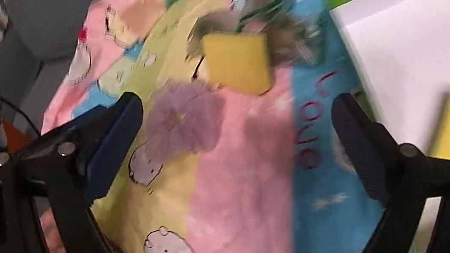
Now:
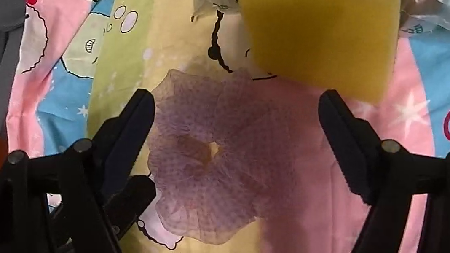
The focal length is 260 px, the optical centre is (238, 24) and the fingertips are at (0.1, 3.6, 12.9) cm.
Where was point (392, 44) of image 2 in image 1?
[264, 68]
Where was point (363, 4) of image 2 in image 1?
[250, 48]
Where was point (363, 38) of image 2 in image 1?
[251, 65]
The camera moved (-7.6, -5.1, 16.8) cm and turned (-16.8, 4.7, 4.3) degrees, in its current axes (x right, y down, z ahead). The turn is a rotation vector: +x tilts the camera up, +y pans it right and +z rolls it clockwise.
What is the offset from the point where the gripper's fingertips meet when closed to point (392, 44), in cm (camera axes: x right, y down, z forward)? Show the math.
Same point in image 1: (264, 68)
Lens distortion: too large to triangulate
Estimated depth ≈ 11.3 cm
Right of the camera ≈ 7.6 cm
Down from the camera ≈ 1.0 cm
Offset = (right, down, depth) − fingertips = (7.6, 1.0, 11.3) − (0.1, 3.6, 12.9) = (7.5, -2.6, -1.6) cm
Between the fingers? no
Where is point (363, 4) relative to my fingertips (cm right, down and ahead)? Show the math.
Same point in image 1: (250, 48)
Lens distortion: too large to triangulate
Estimated depth ≈ 11.2 cm
Right of the camera ≈ 5.9 cm
Down from the camera ≈ -1.0 cm
Offset = (right, down, depth) − fingertips = (5.9, -1.0, 11.2) − (0.1, 3.6, 12.9) = (5.8, -4.6, -1.7) cm
Between the fingers? no
